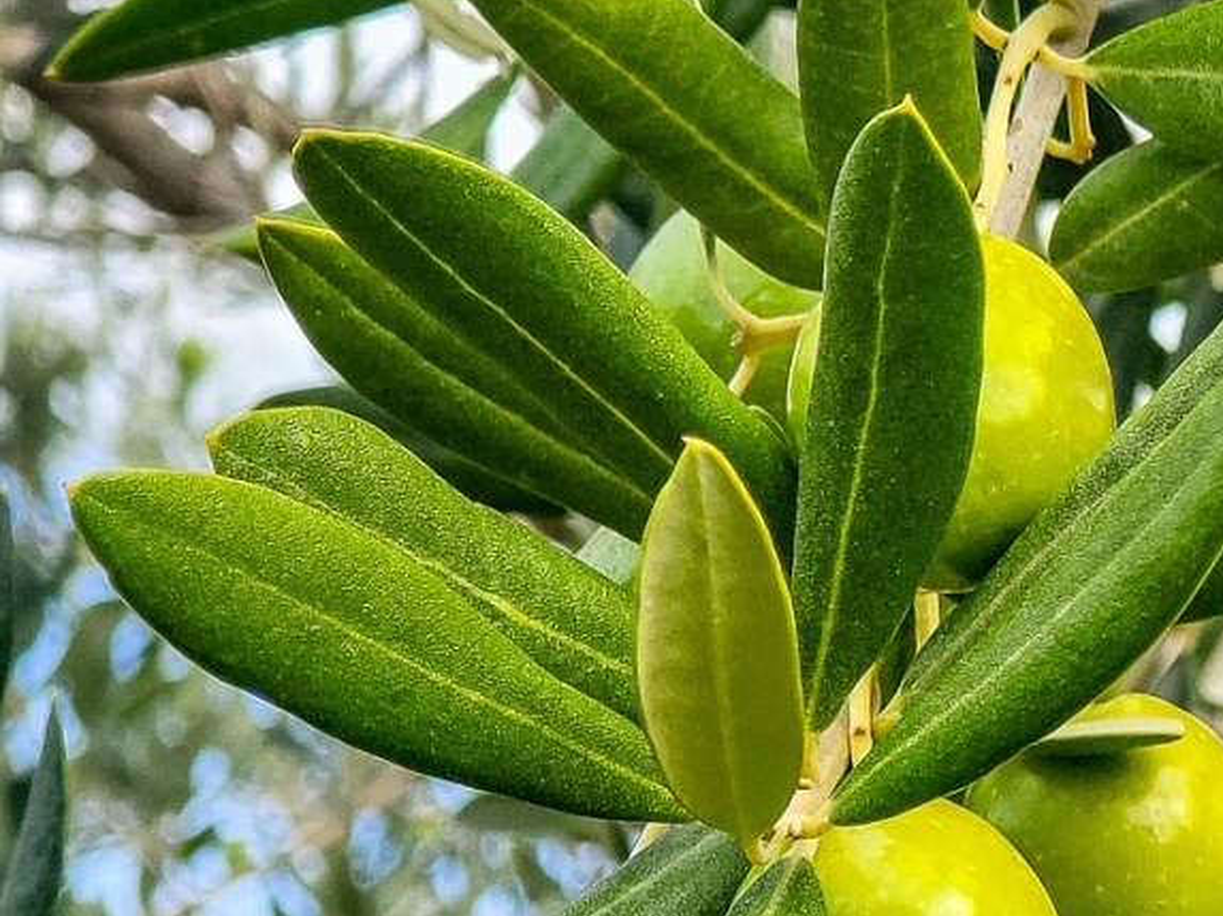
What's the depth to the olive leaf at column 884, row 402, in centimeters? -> approximately 20.0 centimeters
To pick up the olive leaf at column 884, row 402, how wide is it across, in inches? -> approximately 0.4 inches
